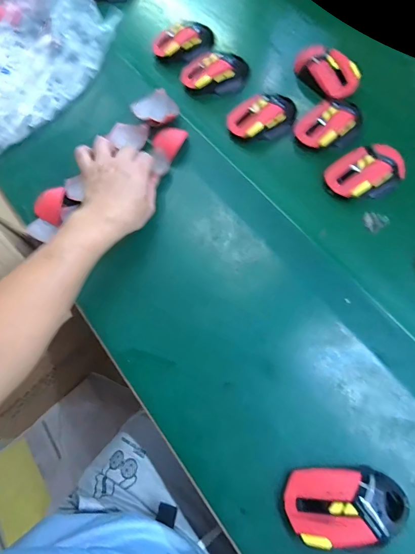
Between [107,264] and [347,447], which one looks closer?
[347,447]

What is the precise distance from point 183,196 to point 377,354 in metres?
0.331

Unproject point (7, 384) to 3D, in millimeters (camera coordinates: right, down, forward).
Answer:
(-196, 106, 339)

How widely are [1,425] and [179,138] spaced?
83.6 cm

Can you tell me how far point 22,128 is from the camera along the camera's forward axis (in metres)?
0.553

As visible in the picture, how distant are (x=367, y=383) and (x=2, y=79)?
71.6 centimetres

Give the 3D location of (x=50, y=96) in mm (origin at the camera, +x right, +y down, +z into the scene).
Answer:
(-258, -297, 568)

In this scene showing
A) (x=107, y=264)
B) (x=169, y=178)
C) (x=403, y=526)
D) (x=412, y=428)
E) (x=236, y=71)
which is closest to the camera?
(x=403, y=526)

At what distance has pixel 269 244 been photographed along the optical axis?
1.564ft

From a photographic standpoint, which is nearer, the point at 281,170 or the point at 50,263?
the point at 50,263

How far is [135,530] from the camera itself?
0.384 meters

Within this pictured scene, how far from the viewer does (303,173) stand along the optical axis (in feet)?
1.729

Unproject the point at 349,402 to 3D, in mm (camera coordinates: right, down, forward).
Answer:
(164, 145, 397)

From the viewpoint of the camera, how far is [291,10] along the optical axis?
0.770 meters

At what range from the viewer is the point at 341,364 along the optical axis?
1.368 feet

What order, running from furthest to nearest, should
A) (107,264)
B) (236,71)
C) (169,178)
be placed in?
(236,71), (169,178), (107,264)

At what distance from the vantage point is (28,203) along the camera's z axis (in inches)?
19.86

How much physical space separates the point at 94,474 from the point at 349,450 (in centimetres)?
35.4

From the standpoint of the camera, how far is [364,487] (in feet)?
1.093

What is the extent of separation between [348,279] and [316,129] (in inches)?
9.55

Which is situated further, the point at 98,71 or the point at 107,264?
the point at 98,71

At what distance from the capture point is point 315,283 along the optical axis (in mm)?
456

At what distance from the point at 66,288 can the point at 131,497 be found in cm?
30.3
